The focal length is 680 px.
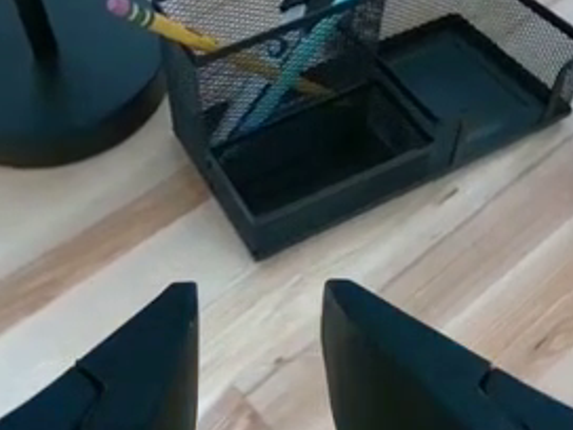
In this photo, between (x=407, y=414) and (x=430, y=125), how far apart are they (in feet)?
0.93

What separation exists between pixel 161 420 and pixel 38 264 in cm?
30.5

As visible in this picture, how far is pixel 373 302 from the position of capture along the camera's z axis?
9.8 cm

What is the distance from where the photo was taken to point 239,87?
0.33m

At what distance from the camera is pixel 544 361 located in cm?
32.9

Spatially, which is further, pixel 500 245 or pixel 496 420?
pixel 500 245

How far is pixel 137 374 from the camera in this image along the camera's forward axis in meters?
0.07

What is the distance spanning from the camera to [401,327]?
0.09m

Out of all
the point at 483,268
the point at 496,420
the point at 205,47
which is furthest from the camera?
the point at 483,268

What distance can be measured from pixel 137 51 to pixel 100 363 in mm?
361

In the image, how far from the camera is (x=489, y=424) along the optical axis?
0.07 metres

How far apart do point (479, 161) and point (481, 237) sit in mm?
52

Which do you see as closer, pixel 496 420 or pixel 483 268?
pixel 496 420

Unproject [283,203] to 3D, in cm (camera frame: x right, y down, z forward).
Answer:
(-0.3, -0.6, 35.7)

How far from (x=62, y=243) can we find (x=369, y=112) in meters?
0.18

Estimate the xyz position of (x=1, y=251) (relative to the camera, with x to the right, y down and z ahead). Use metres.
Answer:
(-0.154, 0.020, 0.353)

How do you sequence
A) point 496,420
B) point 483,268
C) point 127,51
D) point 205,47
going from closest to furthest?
point 496,420 → point 205,47 → point 483,268 → point 127,51

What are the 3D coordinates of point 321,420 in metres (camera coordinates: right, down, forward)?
(0.014, 0.091, 0.309)

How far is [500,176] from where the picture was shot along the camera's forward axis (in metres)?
0.39

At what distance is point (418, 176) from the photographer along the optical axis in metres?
0.37

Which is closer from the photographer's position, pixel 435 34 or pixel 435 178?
pixel 435 178

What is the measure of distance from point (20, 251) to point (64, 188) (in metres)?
0.05

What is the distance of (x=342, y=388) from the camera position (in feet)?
0.32
